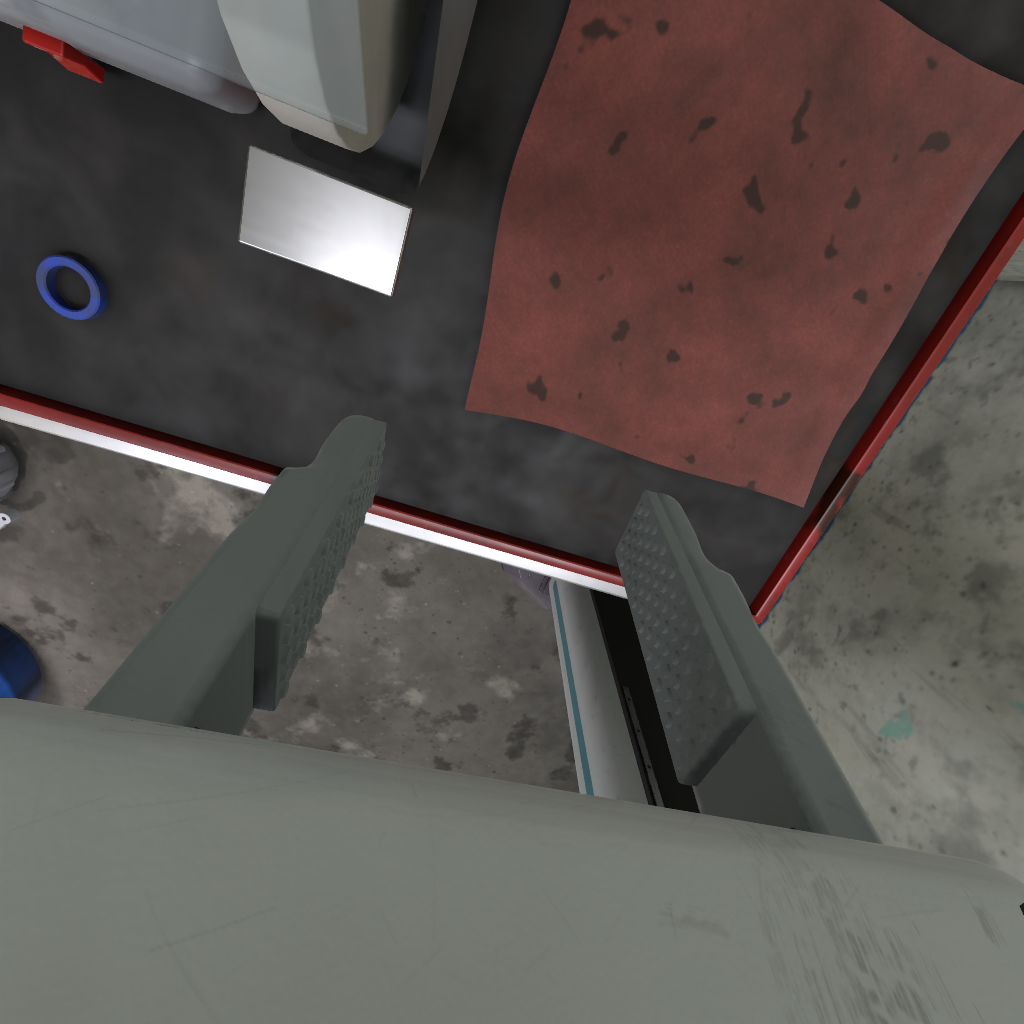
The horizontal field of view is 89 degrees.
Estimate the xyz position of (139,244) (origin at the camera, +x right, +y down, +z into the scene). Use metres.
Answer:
(-0.205, -0.147, 0.285)

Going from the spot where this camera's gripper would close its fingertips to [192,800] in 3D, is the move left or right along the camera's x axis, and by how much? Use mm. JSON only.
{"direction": "left", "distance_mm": 23}

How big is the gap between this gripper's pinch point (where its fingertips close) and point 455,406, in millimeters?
194

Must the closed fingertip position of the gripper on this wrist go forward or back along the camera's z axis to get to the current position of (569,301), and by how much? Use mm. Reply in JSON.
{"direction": "forward", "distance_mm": 153}

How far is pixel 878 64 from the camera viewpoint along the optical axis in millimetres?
255

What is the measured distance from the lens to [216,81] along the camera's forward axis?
0.218m

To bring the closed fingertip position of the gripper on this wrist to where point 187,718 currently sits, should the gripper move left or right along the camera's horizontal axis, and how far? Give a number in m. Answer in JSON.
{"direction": "left", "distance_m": 0.034}

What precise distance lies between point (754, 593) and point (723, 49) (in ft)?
1.086

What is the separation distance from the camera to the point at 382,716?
5.746ft

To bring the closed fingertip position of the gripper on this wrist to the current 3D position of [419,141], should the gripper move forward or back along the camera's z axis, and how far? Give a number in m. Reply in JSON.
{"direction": "forward", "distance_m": 0.082}

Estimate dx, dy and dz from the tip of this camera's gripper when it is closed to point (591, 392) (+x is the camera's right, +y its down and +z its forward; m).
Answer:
(0.050, -0.065, 0.176)

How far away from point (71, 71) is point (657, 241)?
293mm

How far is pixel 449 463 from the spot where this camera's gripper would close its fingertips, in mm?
204

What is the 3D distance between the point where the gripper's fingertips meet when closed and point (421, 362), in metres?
0.197

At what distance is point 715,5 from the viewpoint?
24.4 centimetres

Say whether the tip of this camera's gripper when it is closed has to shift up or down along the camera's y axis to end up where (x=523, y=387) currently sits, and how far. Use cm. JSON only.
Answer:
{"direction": "up", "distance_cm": 6.8}

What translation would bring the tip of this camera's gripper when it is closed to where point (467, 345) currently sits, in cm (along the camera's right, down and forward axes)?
(-2.6, -9.1, 16.6)

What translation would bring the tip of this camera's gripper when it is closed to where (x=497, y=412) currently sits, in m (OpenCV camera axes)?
(-0.008, -0.054, 0.179)

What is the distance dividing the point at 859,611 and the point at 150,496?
1741 mm

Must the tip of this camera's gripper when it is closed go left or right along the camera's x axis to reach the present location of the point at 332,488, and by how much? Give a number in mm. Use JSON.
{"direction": "left", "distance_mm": 34}
